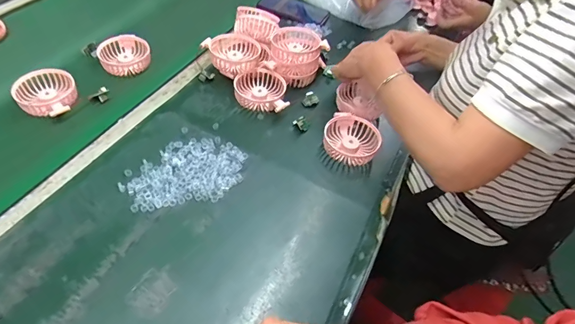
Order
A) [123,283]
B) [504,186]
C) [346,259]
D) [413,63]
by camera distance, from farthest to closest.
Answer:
[413,63]
[504,186]
[346,259]
[123,283]

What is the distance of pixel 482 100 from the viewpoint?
0.443 m

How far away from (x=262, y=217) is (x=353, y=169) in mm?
167

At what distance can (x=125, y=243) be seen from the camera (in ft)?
1.565

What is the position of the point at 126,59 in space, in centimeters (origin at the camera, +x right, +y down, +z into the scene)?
(-29.4, -18.7, 70.2)

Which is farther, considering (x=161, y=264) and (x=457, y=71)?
(x=457, y=71)

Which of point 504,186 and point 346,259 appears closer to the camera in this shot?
point 346,259

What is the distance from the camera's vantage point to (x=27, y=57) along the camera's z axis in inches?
29.55

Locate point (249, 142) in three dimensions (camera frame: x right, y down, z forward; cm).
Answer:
(-6.1, -3.2, 61.0)

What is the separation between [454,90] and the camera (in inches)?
22.09

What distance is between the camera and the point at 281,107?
63.6 centimetres

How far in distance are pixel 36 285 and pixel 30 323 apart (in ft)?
0.135

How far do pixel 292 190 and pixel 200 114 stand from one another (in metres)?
0.211

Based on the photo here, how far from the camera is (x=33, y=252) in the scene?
0.455 m

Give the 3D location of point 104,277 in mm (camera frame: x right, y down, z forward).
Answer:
(-215, 136, 448)

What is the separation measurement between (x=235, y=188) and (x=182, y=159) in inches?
3.65

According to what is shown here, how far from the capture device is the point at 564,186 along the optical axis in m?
0.552

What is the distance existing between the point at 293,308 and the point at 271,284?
0.039m

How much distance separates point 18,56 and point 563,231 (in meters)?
1.725

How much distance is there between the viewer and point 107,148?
578mm

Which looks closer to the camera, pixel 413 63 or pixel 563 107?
pixel 563 107

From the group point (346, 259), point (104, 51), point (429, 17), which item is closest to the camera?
point (346, 259)

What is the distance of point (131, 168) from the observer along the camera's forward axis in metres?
0.549
